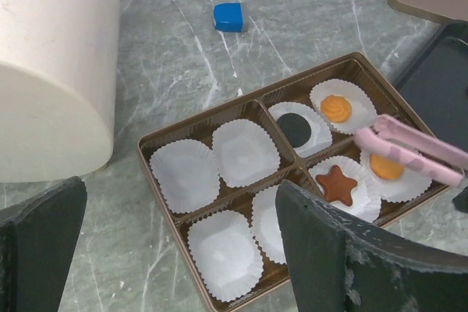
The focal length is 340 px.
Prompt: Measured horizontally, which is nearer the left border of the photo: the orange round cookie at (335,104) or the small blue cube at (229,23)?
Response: the small blue cube

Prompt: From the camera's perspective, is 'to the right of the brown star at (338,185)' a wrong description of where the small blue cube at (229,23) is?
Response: yes

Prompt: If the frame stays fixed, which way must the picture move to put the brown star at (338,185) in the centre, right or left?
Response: left

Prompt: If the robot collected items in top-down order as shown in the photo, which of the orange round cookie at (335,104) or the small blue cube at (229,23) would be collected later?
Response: the orange round cookie

